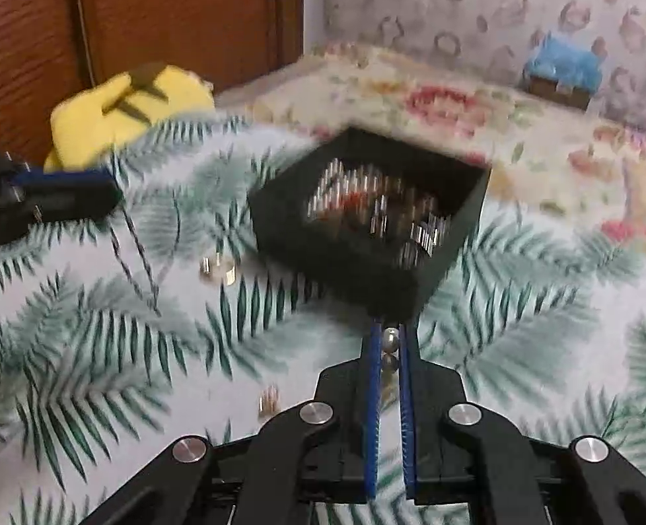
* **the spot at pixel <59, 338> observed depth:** 25 cm
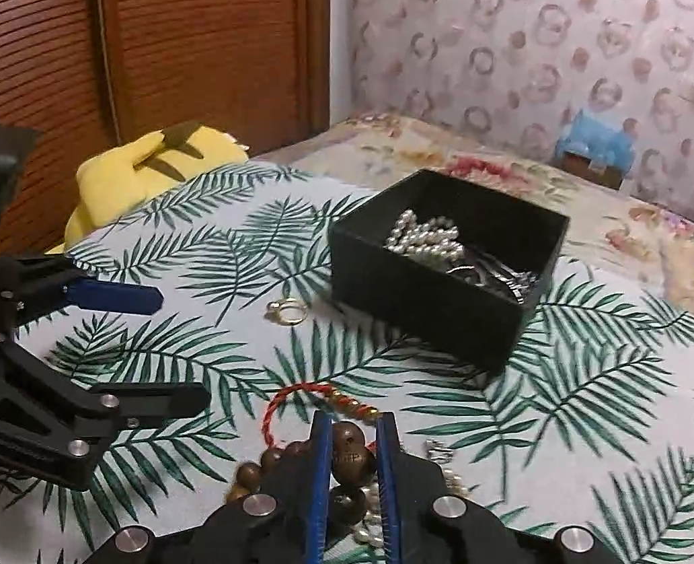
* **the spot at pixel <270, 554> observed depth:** 6 cm
